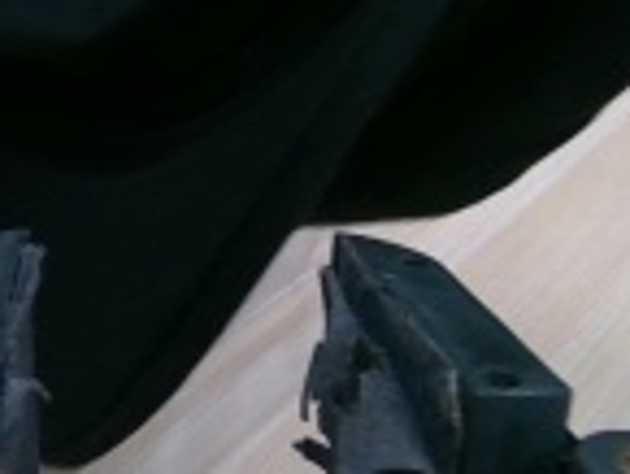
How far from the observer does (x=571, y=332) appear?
14.19 inches

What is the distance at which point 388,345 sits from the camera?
99 mm

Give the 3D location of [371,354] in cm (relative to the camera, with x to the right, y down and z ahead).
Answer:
(0.5, 1.3, 10.4)

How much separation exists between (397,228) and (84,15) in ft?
0.745

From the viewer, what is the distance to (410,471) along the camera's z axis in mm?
87

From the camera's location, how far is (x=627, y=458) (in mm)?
78

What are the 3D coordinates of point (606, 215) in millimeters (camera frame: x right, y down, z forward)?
(114, -8, 419)

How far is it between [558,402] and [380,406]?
20 millimetres

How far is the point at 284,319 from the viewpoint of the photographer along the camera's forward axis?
1.074 ft

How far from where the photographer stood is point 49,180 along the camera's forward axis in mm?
185

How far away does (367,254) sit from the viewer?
0.114m

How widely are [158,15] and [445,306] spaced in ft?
0.294

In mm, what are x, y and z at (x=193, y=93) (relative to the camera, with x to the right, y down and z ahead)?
(-22, -26, 172)

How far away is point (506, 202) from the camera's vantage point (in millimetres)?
409

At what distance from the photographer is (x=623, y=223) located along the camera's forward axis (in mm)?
417
